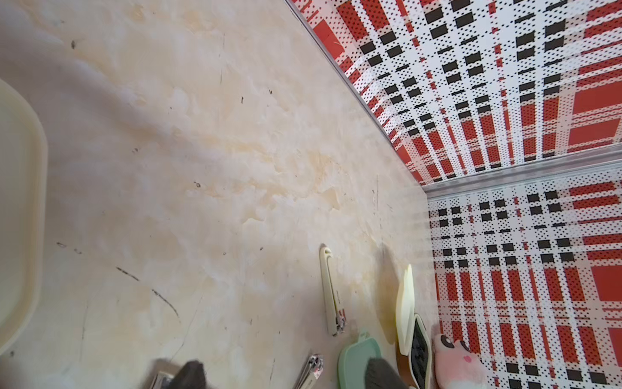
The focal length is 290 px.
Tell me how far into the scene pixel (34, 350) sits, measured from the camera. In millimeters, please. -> 110
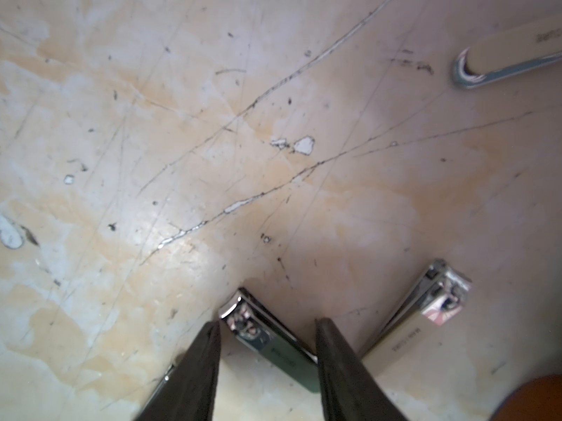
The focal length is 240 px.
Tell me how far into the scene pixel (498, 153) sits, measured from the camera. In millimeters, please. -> 94
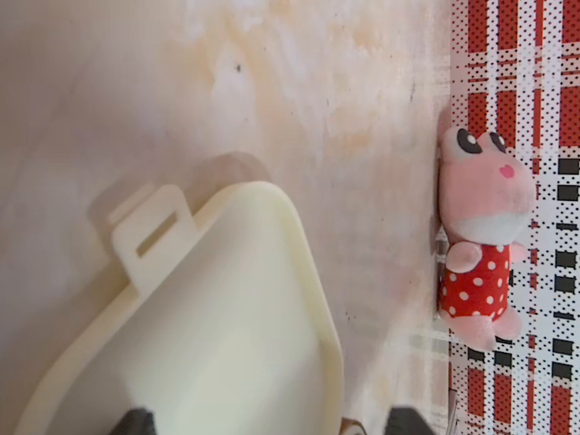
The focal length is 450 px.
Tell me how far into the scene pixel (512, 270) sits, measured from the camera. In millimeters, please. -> 609
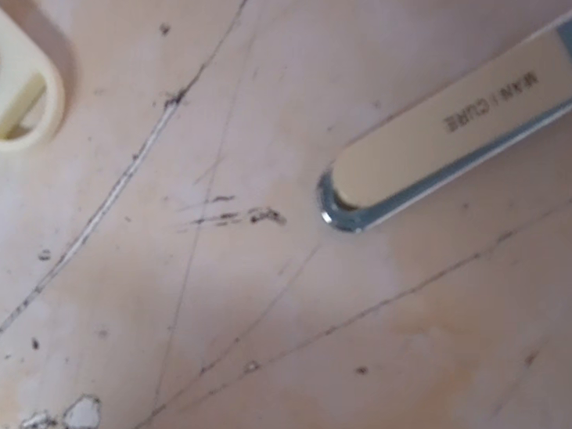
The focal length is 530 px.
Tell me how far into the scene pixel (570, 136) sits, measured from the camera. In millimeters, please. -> 112
